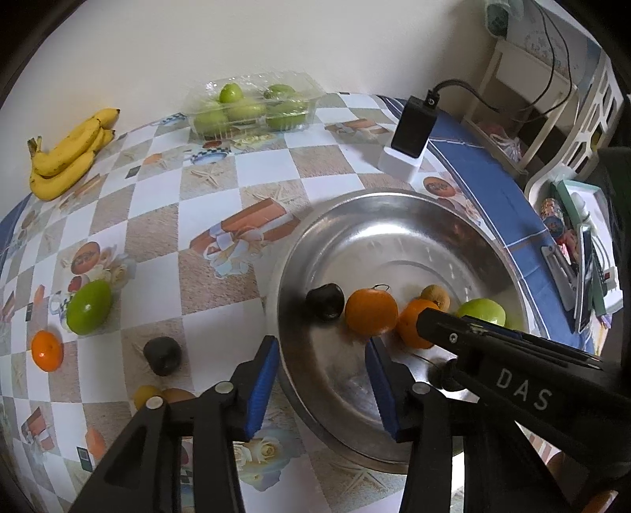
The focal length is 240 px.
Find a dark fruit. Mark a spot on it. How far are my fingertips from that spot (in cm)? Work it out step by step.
Where the fingertips would meet: at (319, 341), depth ≈ 13.1 cm
Dark fruit: at (325, 302), depth ≈ 16.4 cm
Ahead = object depth − fingertip depth = 16.4 − 13.1 = 3.3 cm
Right of the fingertips ≈ 0.4 cm
Down from the fingertips ≈ -1.8 cm
Straight-line distance = √(ahead² + right² + down²) = √(3.3² + 0.4² + (-1.8)²) = 3.8 cm
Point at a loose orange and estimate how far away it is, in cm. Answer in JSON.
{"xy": [371, 312], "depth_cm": 15.8}
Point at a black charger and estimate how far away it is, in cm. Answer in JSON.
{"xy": [414, 130], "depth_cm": 21.2}
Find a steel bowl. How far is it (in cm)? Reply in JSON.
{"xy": [394, 199], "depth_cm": 20.6}
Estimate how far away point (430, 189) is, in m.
0.265
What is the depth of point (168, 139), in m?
0.262
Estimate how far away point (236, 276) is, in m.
0.185
